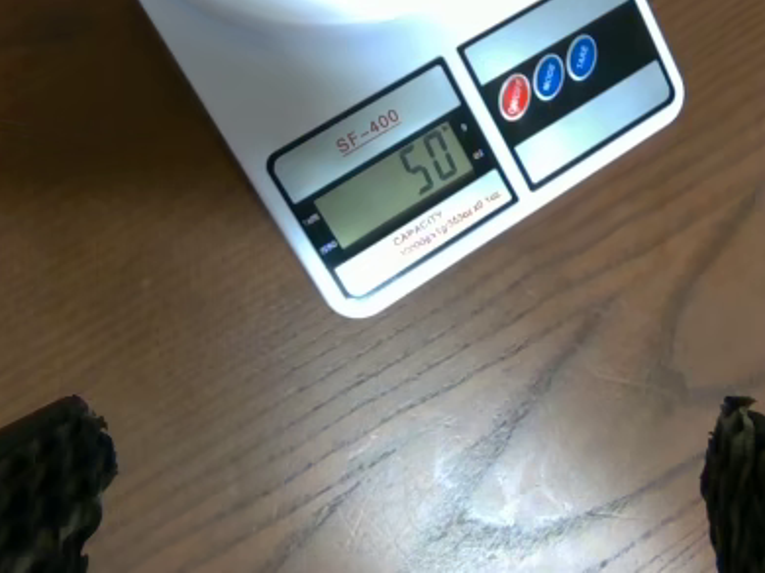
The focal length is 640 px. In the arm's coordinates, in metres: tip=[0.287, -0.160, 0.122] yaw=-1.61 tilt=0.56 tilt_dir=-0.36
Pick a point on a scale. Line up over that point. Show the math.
Scale: pixel (234, 2)
Spot straight below the gripper: (339, 341)
Offset right in the picture: about -0.036 m
Offset up in the picture: about 0.104 m
Picture right, in the arm's axes = (cos(yaw), sin(yaw)) = (cos(-1.61), sin(-1.61)) = (-0.039, -0.999)
Picture up, in the arm's axes = (-sin(yaw), cos(yaw)) = (0.999, -0.039)
Move = offset right * picture right + offset up * picture up = -0.036 * (-0.039, -0.999) + 0.104 * (0.999, -0.039) = (0.105, 0.032) m
Target = tip + move = (0.287, -0.160) + (0.105, 0.032) = (0.392, -0.128) m
Length of the move = sqrt(0.105^2 + 0.032^2) = 0.110 m
Lined up before moving (within 0.02 m)? 0.110 >= 0.02, so no
